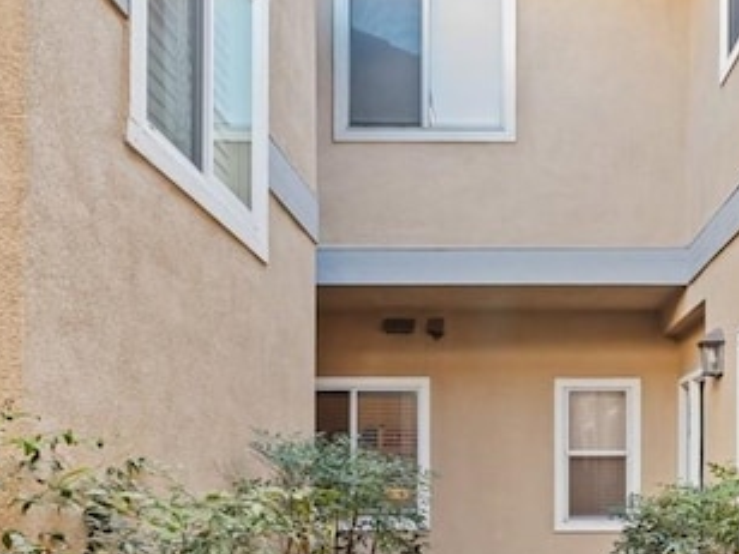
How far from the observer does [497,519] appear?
27.4 feet

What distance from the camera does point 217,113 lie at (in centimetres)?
460

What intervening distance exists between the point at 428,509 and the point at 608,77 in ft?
15.7

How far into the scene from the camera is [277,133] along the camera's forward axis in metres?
5.60

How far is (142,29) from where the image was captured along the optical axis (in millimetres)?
3571

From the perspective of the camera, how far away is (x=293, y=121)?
600 centimetres

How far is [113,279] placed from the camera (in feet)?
10.5

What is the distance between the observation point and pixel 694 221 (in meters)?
7.26

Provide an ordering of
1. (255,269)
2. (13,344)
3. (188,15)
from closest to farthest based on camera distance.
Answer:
(13,344)
(188,15)
(255,269)

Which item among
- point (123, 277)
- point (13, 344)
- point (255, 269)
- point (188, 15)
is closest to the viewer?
point (13, 344)

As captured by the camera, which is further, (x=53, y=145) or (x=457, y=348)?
(x=457, y=348)

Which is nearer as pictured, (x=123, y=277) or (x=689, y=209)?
(x=123, y=277)

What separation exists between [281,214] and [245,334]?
116 cm

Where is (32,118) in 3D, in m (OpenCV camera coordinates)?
(-1.01, -0.47, 2.74)

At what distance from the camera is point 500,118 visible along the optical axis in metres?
8.08

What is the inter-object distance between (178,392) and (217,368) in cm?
53

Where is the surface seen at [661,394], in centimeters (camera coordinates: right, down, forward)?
(316, 127, 833)

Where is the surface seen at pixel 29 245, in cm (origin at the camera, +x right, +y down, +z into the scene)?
(-101, -8, 268)

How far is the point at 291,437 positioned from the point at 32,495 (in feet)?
9.68

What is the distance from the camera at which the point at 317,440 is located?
596 cm

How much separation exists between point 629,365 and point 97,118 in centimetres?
670

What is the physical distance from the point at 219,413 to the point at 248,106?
1.90m

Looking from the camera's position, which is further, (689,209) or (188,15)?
(689,209)
